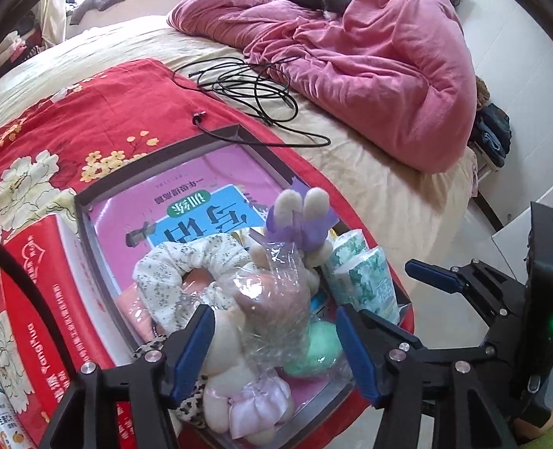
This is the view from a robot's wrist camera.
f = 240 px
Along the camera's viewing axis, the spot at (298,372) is 15 centimeters out.
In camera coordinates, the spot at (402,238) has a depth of 31 centimeters.
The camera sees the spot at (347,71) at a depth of 40 centimeters.
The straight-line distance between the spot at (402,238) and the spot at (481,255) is 156 centimeters.
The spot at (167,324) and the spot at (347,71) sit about 51 centimeters from each other.
